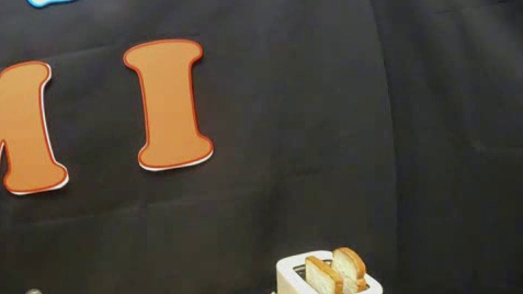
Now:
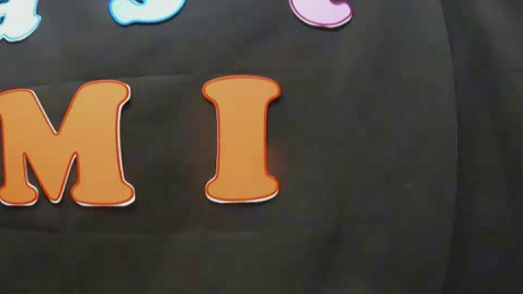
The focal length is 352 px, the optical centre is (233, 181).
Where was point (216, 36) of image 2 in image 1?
[133, 6]
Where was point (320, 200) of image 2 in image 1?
[256, 157]
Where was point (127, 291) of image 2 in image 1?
[75, 277]
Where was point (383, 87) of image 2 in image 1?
[304, 40]
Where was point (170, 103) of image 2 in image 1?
[92, 77]
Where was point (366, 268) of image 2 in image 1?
[315, 219]
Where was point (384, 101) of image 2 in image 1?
[307, 54]
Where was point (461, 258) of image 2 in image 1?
[410, 201]
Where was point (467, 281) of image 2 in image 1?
[421, 223]
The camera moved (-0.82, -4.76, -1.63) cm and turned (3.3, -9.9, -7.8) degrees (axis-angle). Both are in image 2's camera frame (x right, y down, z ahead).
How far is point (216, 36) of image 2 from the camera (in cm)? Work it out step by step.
Match in image 1: (133, 6)
Lens distortion: too large to triangulate
Depth: about 72.8 cm
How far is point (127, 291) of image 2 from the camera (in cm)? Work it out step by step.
Match in image 1: (75, 277)
Lens distortion: too large to triangulate
Depth: about 80.9 cm
